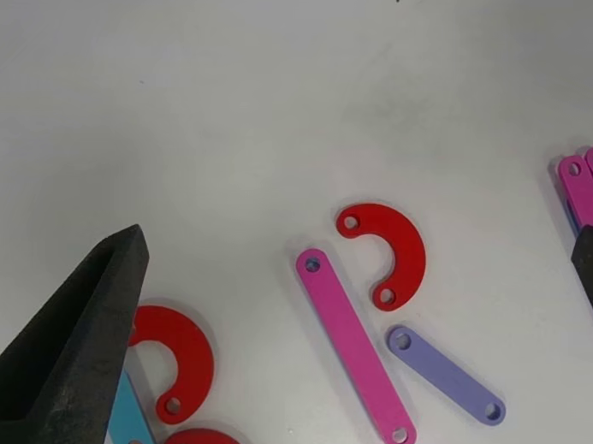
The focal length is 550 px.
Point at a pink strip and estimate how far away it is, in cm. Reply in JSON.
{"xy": [317, 275], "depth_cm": 32.9}
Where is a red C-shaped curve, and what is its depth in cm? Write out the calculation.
Location: (165, 326)
Opposite edges: (153, 305), (196, 409)
Size in pixels = sqrt((196 - 153)**2 + (409 - 305)**2) = 113 px
Physical size ~ 6.5 cm
Depth = focal length * physical size / size in pixels = 550 * 6.5 / 113 = 31.6 cm
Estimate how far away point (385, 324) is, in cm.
34.3
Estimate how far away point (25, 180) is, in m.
0.328
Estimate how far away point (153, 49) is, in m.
0.347
